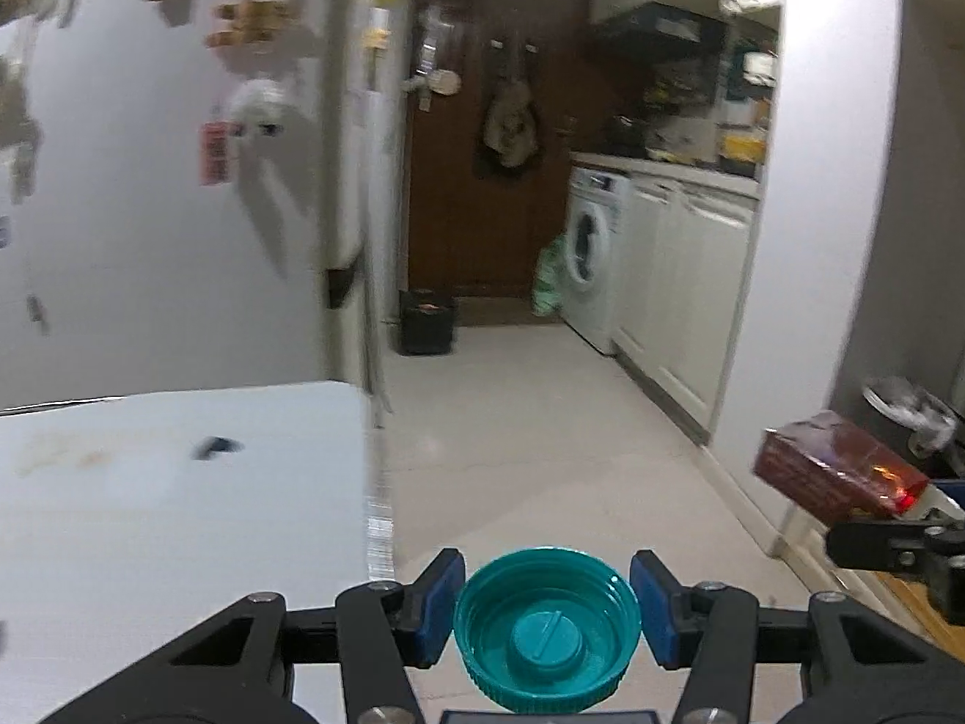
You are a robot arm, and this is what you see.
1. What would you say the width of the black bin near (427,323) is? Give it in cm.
Around 25.3 cm across.
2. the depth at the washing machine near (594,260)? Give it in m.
Depth: 2.433 m.
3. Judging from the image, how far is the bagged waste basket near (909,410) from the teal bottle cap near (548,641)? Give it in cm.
The distance is about 123.5 cm.
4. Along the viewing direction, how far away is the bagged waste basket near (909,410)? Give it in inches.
Roughly 41.2 in.
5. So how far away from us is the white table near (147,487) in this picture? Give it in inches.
Somewhere near 10.1 in.
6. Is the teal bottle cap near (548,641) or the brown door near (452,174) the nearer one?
The teal bottle cap is in front.
